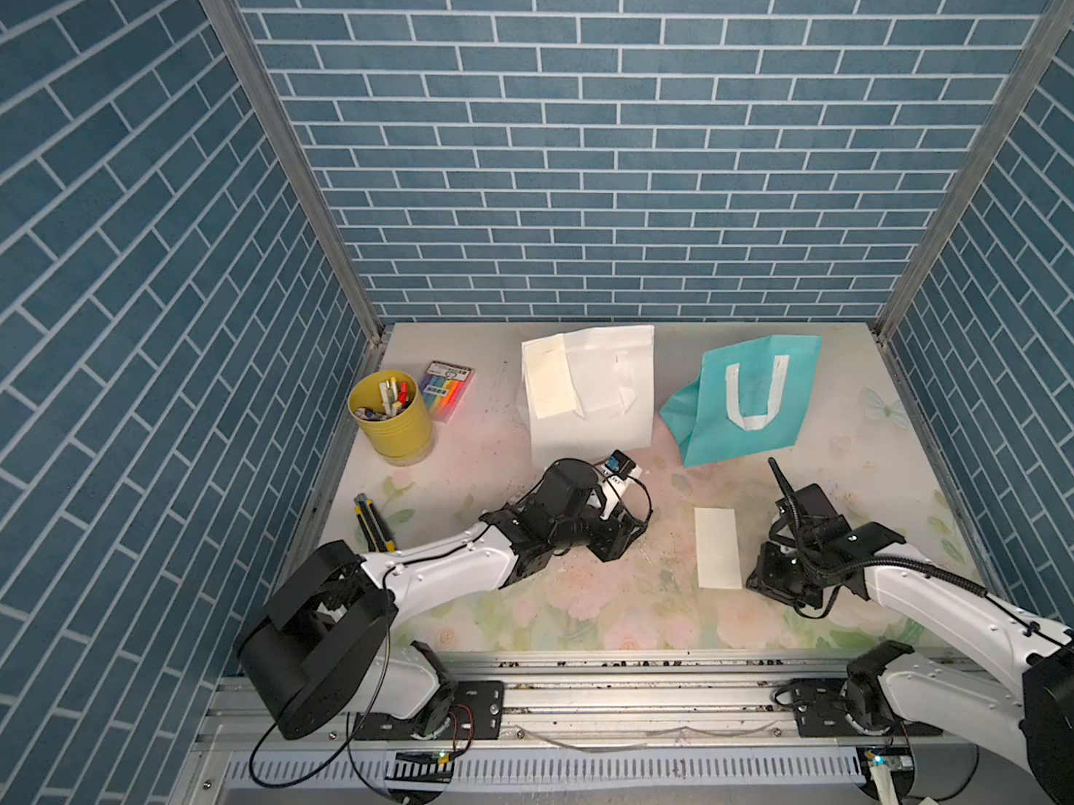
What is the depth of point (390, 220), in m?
1.051
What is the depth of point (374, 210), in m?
1.027
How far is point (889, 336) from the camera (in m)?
1.272
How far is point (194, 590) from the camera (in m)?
0.726
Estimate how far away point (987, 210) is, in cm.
95.0
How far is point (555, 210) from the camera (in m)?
1.036
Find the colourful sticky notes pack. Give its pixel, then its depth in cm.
(444, 386), 111.0 cm
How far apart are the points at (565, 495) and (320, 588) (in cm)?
28.5
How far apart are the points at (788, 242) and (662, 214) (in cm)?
26.9
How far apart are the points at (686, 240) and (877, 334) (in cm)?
54.1
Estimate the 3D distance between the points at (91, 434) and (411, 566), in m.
0.401
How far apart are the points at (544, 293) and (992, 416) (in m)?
0.892
